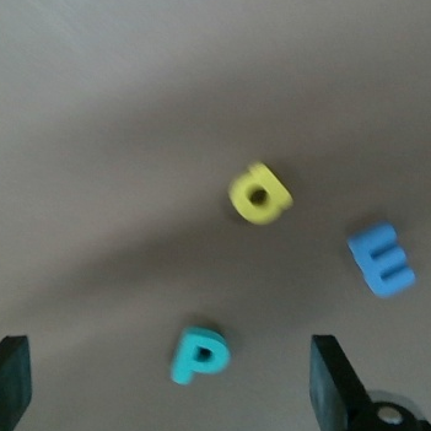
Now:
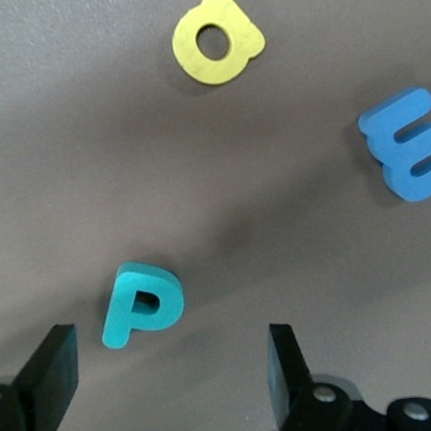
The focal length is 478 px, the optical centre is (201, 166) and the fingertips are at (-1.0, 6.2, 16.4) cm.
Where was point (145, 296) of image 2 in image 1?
[202, 350]
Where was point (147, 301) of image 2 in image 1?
[203, 353]
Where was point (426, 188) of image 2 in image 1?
[390, 288]
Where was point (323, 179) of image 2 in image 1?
[323, 277]
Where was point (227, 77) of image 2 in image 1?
[268, 221]
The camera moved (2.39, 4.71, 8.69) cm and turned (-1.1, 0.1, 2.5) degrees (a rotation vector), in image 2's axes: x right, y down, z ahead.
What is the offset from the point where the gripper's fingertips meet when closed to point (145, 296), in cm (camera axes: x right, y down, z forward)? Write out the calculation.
Match in image 1: (202, 350)
Lens distortion: small
Corrected for the turn = (202, 350) rotated by (1.1, -0.1, -2.5) degrees = (209, 339)
Shift in x = 209 - 145 = 64 px
Pixels from centre = 209 - 201 = 8 px
Depth = (focal length * move right - pixels from centre * move ahead) / shift = (478 * 2.39 - 8 * 8.69) / 64 = (1142.42 - 69.52) / 64 = 1072.9 / 64 = 16.8 cm
Right of the camera = (x - centre x) * depth / focal length = (145 - 201) * 16.8 / 478 = -2.0 cm
Down from the camera = (y - centre y) * depth / focal length = (296 - 166) * 16.8 / 478 = 4.6 cm
Offset = (right, down, depth) - fingertips = (-2.0, 4.6, 16.8) - (-1.0, 6.2, 16.4) = (-1.0, -1.6, 0.4) cm
If I closed now, would that point be between the fingertips? maybe
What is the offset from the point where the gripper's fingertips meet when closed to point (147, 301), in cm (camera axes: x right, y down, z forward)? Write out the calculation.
Match in image 1: (203, 353)
Lens distortion: small
Corrected for the turn = (203, 353) rotated by (1.1, -0.1, -2.5) degrees = (210, 342)
Shift in x = 210 - 147 = 63 px
Pixels from centre = 210 - 201 = 9 px
Depth = (focal length * move right - pixels from centre * move ahead) / shift = (478 * 2.39 - 9 * 8.69) / 63 = (1142.42 - 78.21) / 63 = 1064.21 / 63 = 16.9 cm
Right of the camera = (x - centre x) * depth / focal length = (147 - 201) * 16.9 / 478 = -1.9 cm
Down from the camera = (y - centre y) * depth / focal length = (301 - 166) * 16.9 / 478 = 4.8 cm
Offset = (right, down, depth) - fingertips = (-1.9, 4.8, 16.9) - (-1.0, 6.2, 16.4) = (-0.9, -1.4, 0.5) cm
If I closed now, would that point be between the fingertips? maybe
